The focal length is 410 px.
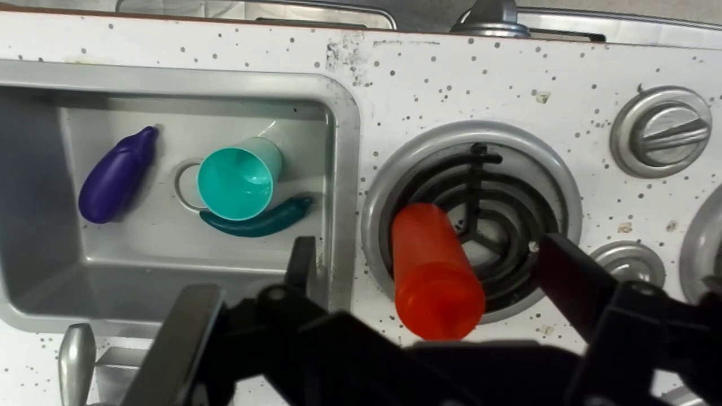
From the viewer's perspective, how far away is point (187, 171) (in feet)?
1.10

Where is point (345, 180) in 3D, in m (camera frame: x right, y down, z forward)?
(-0.009, -0.014, 0.254)

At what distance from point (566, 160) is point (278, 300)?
7.93 inches

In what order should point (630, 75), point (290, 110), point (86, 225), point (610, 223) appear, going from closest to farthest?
point (630, 75)
point (610, 223)
point (290, 110)
point (86, 225)

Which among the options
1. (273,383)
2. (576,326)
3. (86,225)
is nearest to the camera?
(273,383)

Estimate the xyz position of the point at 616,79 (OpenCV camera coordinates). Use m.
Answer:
(0.142, -0.068, 0.229)

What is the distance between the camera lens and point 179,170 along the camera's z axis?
0.33 metres

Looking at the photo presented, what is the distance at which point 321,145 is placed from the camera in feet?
1.04

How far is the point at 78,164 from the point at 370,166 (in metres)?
0.25

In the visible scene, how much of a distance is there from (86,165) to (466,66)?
0.997 ft

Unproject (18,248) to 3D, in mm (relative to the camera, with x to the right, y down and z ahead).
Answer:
(-245, 32, 298)

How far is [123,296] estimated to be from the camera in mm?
323

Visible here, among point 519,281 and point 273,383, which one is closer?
point 273,383

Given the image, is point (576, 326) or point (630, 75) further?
point (630, 75)

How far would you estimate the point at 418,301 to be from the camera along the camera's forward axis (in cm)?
16.7

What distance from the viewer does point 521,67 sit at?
0.756 feet

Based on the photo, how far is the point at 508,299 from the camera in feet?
0.85

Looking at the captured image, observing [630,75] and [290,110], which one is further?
[290,110]

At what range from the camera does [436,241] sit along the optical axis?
191 millimetres

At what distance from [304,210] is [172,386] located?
0.804ft

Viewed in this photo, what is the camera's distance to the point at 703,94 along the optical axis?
229 mm

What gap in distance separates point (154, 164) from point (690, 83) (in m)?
0.36

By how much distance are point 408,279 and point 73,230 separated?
315mm
